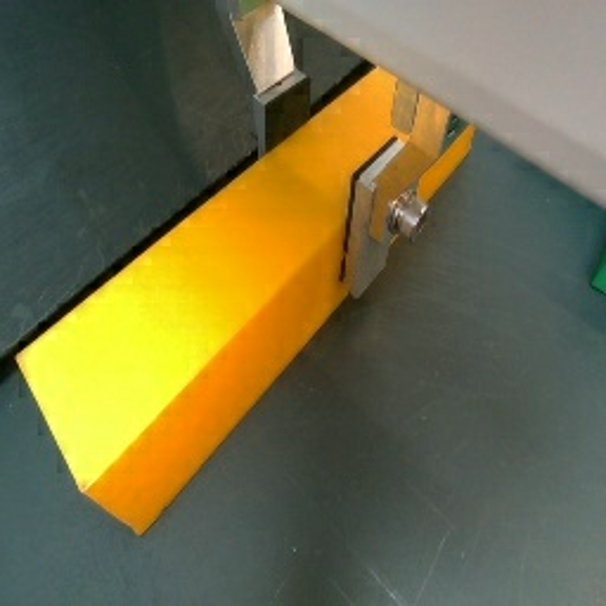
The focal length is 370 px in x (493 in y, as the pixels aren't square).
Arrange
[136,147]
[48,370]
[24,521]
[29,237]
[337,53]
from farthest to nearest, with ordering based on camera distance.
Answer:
[337,53]
[136,147]
[29,237]
[24,521]
[48,370]

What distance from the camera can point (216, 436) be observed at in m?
0.117

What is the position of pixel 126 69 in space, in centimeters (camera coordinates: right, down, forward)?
(-7.2, -7.5, 15.6)

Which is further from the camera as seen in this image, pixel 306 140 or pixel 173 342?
pixel 306 140

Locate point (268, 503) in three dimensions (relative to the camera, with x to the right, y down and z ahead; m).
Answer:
(-0.008, 0.045, 0.113)

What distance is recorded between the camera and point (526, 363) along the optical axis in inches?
5.24

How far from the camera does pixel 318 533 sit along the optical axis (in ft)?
0.357

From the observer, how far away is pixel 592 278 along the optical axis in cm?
14.9

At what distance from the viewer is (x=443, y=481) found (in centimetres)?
11.4

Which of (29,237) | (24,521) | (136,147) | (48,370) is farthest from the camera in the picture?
(136,147)

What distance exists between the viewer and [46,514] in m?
0.114

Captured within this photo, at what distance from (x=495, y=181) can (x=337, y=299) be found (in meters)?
0.102

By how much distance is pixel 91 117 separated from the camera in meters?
0.149

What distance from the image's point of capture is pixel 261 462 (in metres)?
0.120

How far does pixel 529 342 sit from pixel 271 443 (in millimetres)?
100

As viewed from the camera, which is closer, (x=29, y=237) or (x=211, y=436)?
(x=211, y=436)

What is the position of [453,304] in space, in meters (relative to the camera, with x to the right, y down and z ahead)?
(0.063, 0.000, 0.147)

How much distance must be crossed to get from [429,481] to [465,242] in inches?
3.37

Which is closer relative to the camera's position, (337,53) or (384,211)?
(384,211)

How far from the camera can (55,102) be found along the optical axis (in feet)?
0.468

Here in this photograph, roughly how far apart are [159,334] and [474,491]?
0.324ft

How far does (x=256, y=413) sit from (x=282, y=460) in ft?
0.052

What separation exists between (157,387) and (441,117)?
0.086m
